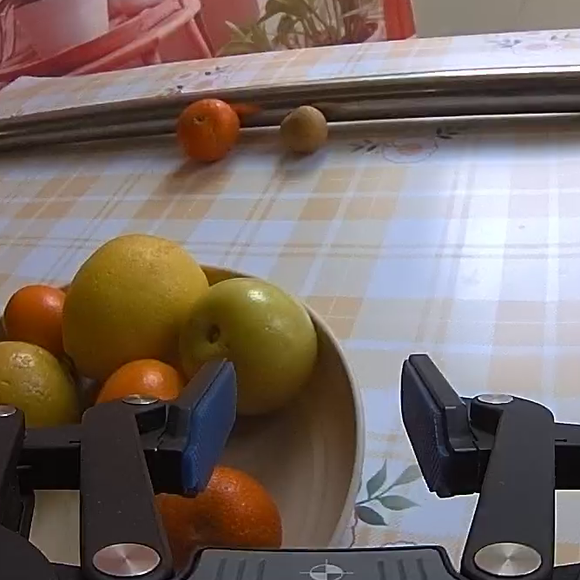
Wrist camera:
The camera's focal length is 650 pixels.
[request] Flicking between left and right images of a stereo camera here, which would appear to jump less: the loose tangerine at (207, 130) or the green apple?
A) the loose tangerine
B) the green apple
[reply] A
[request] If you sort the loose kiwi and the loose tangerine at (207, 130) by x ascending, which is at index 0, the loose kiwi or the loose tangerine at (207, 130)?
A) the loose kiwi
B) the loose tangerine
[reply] B
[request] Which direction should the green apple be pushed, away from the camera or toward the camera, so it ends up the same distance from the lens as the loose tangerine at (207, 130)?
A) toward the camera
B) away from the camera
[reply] B
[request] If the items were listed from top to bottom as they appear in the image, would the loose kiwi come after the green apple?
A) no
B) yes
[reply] A
